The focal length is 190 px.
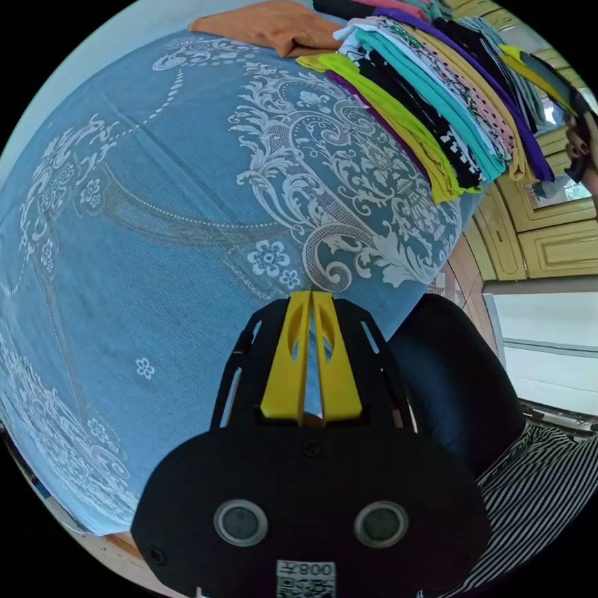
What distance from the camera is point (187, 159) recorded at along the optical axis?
18.0 cm

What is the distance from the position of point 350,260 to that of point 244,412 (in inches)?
7.77

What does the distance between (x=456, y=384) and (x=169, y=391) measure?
1.159 feet

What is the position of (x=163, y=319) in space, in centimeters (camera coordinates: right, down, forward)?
(-14.5, 2.1, 17.8)

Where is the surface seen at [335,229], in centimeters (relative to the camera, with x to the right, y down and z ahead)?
(4.3, -8.3, 21.9)

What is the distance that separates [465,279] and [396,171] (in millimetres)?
1509

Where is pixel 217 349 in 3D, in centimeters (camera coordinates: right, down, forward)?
(-8.6, 5.2, 19.1)

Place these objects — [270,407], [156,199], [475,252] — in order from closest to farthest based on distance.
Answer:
[270,407], [156,199], [475,252]

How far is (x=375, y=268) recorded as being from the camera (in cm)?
22.5

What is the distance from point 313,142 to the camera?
214mm

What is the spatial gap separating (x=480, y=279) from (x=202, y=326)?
6.688 ft

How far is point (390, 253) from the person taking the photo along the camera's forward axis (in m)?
0.230

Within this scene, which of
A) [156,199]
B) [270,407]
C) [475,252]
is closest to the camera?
[270,407]

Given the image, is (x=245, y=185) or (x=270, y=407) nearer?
(x=270, y=407)

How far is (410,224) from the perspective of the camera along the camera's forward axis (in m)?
0.242

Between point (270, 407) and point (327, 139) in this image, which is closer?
point (270, 407)

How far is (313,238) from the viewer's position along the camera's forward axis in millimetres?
213

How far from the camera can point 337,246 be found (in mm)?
218

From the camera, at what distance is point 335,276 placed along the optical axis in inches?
8.52

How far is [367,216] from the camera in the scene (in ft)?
0.746

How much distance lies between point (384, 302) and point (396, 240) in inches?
3.46

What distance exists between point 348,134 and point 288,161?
0.119m
